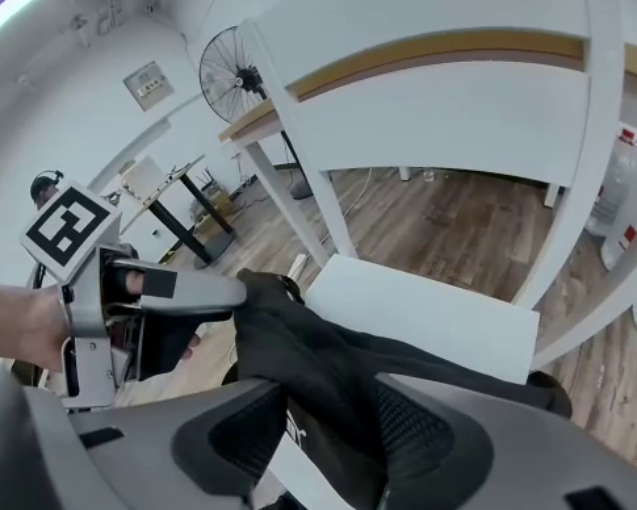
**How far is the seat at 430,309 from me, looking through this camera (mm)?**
Approximately 280 mm

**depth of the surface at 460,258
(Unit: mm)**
Approximately 790 mm

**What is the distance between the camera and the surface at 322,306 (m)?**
Approximately 0.38 m

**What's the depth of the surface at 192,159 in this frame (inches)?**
Approximately 102 in

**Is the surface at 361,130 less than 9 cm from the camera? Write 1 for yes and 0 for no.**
0

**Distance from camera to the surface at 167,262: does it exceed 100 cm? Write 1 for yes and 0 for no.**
1

